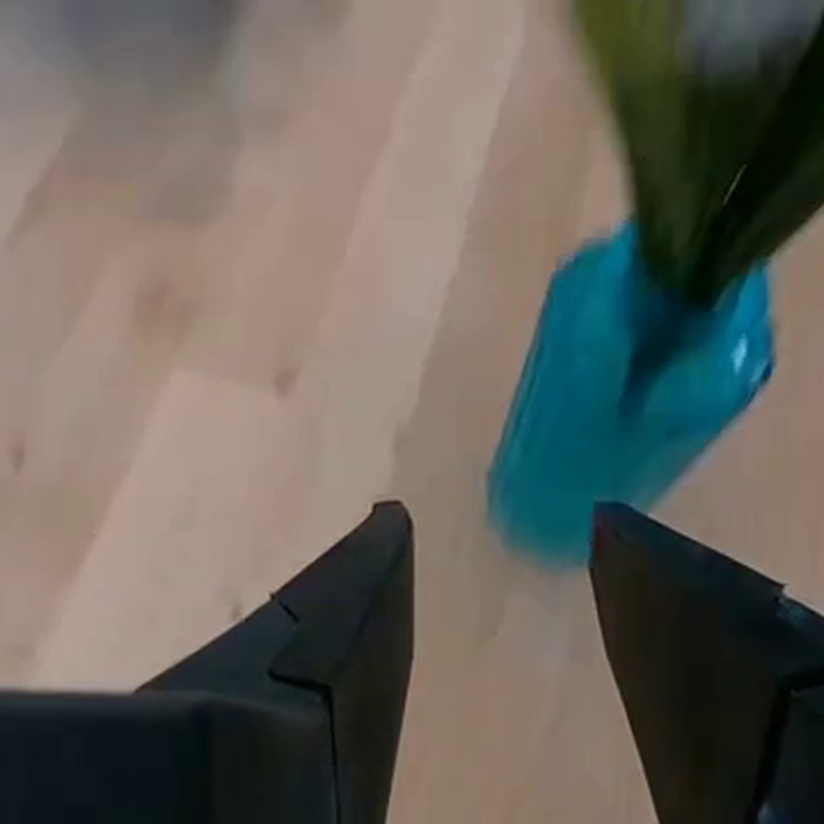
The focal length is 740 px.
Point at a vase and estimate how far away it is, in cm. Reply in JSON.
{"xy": [621, 401], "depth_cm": 17.1}
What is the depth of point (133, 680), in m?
0.24
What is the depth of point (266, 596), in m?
0.25
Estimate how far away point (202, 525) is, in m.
0.26
